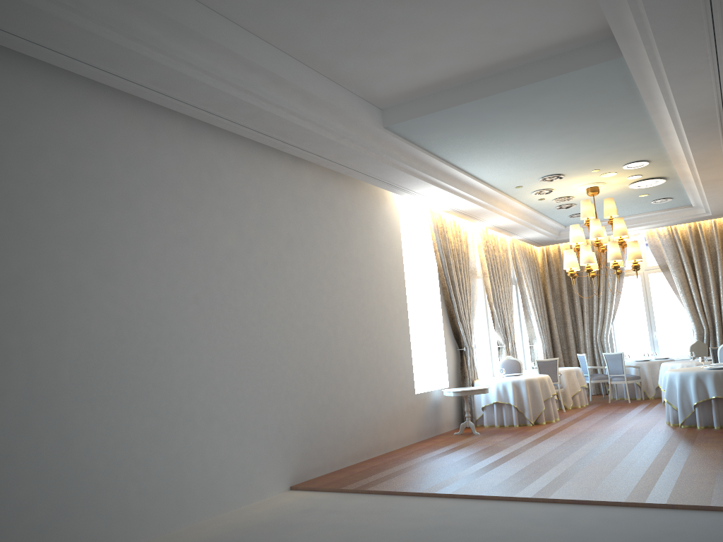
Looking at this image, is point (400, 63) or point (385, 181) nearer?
point (400, 63)

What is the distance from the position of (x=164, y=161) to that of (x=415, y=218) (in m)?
6.53

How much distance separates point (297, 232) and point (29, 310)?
12.4 feet

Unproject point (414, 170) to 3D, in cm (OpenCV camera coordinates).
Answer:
(79, -149, 929)

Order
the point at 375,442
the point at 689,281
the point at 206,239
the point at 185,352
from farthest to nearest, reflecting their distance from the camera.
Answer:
the point at 689,281 > the point at 375,442 > the point at 206,239 > the point at 185,352

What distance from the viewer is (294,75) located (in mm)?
6457

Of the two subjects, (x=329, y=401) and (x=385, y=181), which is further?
(x=385, y=181)

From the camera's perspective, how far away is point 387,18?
19.3 feet

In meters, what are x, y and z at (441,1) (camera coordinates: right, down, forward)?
(0.72, -2.44, 5.66)

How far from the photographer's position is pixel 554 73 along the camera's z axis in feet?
22.6

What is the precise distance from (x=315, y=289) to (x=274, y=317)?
972 millimetres

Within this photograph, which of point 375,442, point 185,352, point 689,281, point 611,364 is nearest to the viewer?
point 185,352

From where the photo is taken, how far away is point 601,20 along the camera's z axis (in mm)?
6241

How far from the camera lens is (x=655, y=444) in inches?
322

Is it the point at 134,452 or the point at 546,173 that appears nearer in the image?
the point at 134,452

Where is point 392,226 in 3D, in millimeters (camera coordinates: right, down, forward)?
(529, -743, 10539)

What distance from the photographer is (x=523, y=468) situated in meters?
7.30

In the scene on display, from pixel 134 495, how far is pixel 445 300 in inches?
292

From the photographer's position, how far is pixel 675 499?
5.44m

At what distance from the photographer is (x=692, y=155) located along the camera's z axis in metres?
9.58

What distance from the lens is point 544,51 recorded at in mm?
6791

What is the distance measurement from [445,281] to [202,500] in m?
6.82

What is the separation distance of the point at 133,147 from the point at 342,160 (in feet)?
9.90
